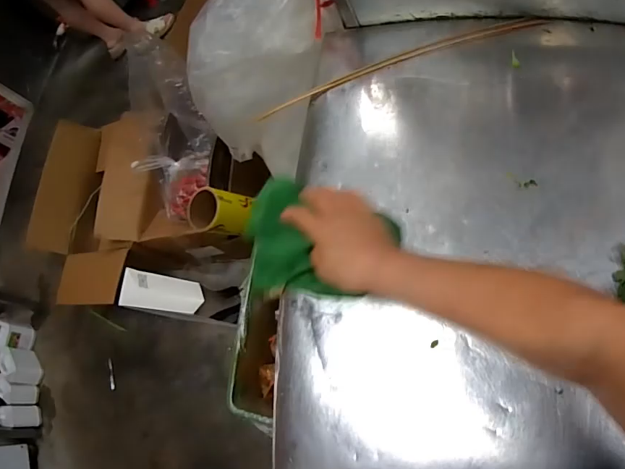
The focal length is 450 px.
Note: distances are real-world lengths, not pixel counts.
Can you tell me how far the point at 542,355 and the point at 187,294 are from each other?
36.67 inches

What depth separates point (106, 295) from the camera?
1.301 m

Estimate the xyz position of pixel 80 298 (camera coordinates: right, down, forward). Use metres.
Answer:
(-0.809, 0.174, 1.371)

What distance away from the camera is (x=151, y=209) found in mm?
1279

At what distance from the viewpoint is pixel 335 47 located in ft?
1.974

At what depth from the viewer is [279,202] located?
1.653 feet

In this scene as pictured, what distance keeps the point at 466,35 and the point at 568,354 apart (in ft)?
1.456

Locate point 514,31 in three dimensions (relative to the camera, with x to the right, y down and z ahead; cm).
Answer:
(23.5, -27.0, 48.7)

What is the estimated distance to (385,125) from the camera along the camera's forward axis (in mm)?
499

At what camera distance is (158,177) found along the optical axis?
128.0cm

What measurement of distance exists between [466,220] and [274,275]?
21.5 cm

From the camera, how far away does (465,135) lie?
0.461 meters

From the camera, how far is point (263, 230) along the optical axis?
0.503m

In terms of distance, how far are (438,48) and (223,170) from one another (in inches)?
24.77

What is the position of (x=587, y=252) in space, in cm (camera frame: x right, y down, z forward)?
(26.6, 1.1, 37.7)

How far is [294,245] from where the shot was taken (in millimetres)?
481
